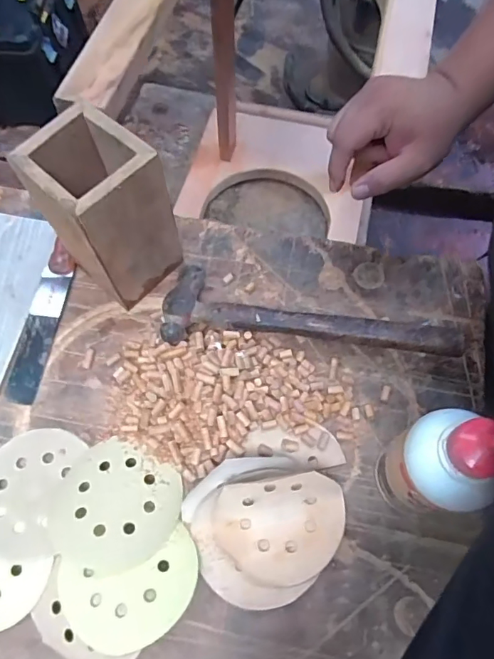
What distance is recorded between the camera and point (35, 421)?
0.482 metres

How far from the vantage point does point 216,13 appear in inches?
29.28

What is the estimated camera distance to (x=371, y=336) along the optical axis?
46.6 cm

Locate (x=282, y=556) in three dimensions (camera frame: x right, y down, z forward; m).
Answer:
(0.032, 0.204, 0.424)

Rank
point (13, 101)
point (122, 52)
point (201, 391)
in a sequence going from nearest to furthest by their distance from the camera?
1. point (201, 391)
2. point (122, 52)
3. point (13, 101)

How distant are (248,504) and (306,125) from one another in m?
0.852

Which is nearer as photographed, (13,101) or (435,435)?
(435,435)

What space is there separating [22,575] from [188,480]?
16.3 cm

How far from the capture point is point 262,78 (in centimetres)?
177.5

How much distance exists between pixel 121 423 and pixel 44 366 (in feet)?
0.351

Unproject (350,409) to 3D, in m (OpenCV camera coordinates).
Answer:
(0.104, 0.081, 0.475)

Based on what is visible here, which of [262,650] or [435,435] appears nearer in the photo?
[435,435]

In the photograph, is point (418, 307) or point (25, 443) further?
point (418, 307)

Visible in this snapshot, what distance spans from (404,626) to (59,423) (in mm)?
372

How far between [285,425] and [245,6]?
2008 millimetres

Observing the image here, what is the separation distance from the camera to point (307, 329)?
1.558ft

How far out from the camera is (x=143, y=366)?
0.495 metres

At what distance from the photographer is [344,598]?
42.1 cm

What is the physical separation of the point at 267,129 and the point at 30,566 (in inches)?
35.72

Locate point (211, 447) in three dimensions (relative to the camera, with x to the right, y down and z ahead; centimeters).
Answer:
(-3.5, 11.4, 45.7)

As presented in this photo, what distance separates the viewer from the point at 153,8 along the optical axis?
55.6cm

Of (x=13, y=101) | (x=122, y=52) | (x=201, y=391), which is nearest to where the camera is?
(x=201, y=391)

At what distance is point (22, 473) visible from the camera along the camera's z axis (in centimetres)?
45.7
